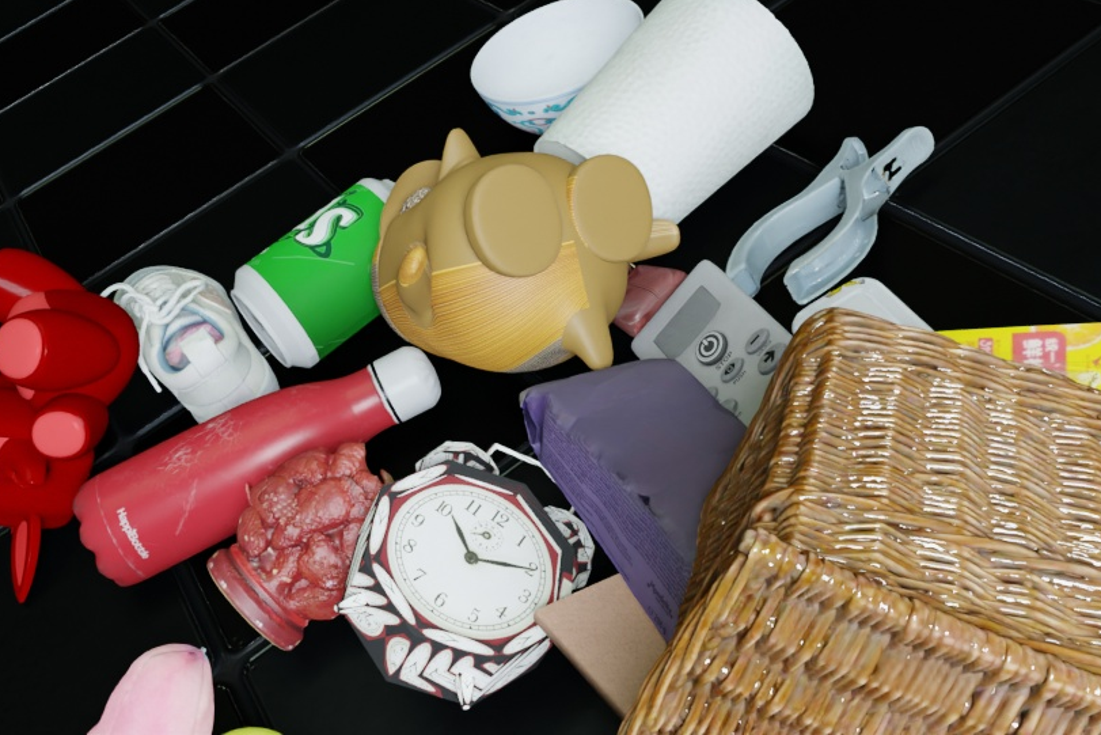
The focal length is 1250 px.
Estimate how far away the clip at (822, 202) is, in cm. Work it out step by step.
Edge pixels: (749, 296), (929, 130)
Actual size parallel to the image plane: about 16.0 cm
Apparent size = sqrt((929 - 749)^2 + (296 - 130)^2) = 245 px
Depth = focal length * actual size / apparent size = 1250 * 16.0 / 245 = 81.6 cm
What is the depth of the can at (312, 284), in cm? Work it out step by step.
Edge pixels: (232, 301), (393, 182)
Actual size parallel to the image plane: about 14.5 cm
Apparent size = sqrt((393 - 232)^2 + (301 - 182)^2) = 200 px
Depth = focal length * actual size / apparent size = 1250 * 14.5 / 200 = 90.6 cm
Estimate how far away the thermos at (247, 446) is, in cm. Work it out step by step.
Edge pixels: (83, 545), (434, 369)
Actual size parallel to the image plane: about 25.1 cm
Apparent size = sqrt((434 - 83)^2 + (545 - 369)^2) = 393 px
Depth = focal length * actual size / apparent size = 1250 * 25.1 / 393 = 79.8 cm
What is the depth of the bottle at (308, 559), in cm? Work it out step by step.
Edge pixels: (361, 442), (253, 628)
Actual size parallel to the image plane: about 12.4 cm
Apparent size = sqrt((361 - 253)^2 + (628 - 442)^2) = 215 px
Depth = focal length * actual size / apparent size = 1250 * 12.4 / 215 = 72.1 cm
